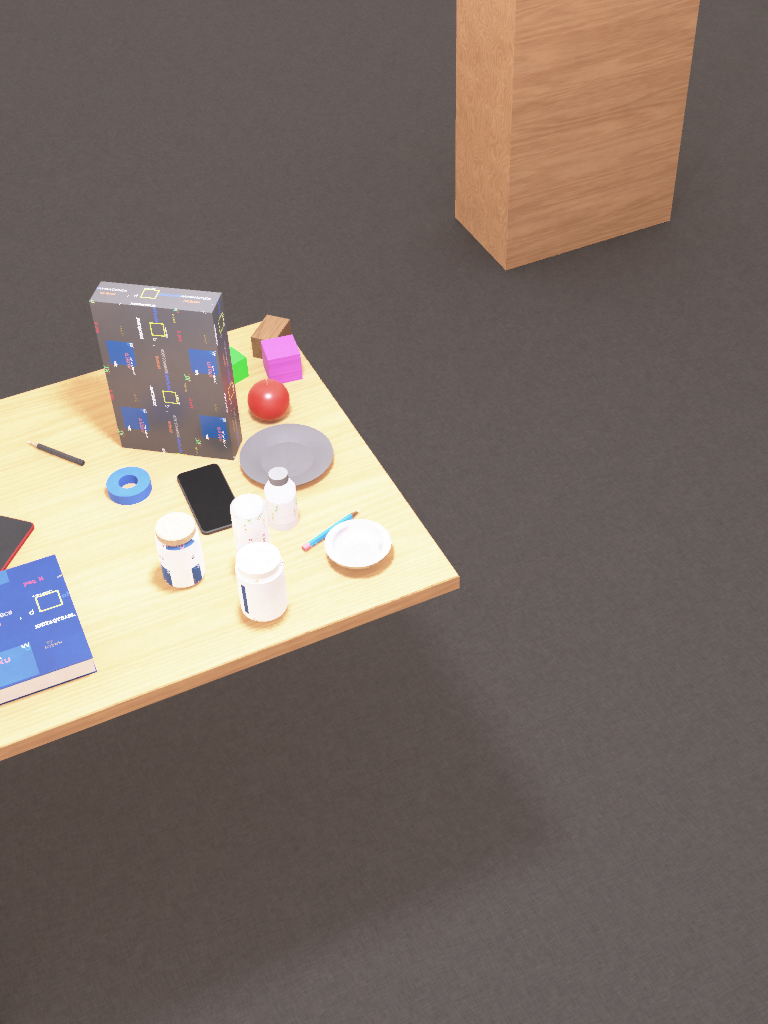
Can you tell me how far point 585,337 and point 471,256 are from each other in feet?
1.622

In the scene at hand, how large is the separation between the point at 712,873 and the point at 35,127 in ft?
11.083

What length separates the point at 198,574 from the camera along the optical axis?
2031 millimetres

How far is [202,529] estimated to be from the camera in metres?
2.117

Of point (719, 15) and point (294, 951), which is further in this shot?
point (719, 15)

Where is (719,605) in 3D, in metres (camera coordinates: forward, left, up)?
(2.939, -0.734, -0.205)

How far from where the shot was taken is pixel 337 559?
2061mm

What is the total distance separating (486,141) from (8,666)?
7.678 feet

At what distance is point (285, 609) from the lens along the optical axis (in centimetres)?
199.3

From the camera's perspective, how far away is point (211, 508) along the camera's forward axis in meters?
2.150

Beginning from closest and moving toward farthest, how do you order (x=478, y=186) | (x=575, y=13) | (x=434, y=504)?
(x=434, y=504)
(x=575, y=13)
(x=478, y=186)

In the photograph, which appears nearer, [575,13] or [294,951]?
[294,951]

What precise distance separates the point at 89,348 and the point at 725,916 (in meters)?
2.228

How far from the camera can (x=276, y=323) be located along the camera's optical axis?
243.3cm

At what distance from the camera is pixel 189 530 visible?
1.976 m

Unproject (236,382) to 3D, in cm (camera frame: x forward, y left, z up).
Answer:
(238.6, 26.2, 23.0)

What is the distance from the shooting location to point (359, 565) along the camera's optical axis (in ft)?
6.745

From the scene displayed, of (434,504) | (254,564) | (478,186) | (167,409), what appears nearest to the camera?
(254,564)

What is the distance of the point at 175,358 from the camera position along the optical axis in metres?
2.109

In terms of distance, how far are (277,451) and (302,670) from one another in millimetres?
741

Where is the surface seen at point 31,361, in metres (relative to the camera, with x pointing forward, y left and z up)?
(3.637, 0.954, 0.407)

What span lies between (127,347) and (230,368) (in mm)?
166
